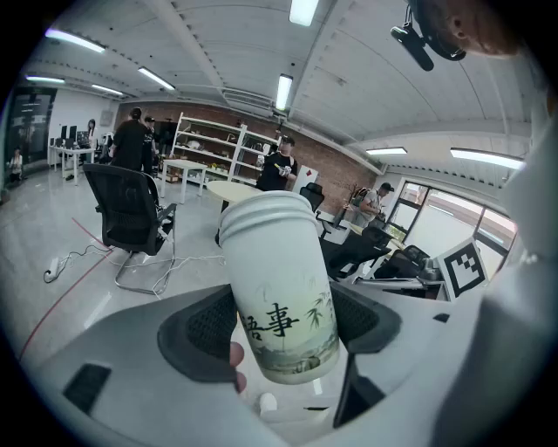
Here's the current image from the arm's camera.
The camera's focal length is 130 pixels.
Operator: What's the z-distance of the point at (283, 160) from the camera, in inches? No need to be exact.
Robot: Approximately 75 in.
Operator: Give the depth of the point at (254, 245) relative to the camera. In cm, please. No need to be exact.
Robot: Close to 6 cm.
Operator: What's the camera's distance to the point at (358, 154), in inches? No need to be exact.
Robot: Roughly 154 in from the viewpoint.
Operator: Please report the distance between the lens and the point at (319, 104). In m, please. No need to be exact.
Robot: The camera is 2.30 m from the point at (319, 104).
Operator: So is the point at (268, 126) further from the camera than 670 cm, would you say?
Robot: No
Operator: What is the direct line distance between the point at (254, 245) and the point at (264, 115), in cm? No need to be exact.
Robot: Roughly 442 cm in a straight line.
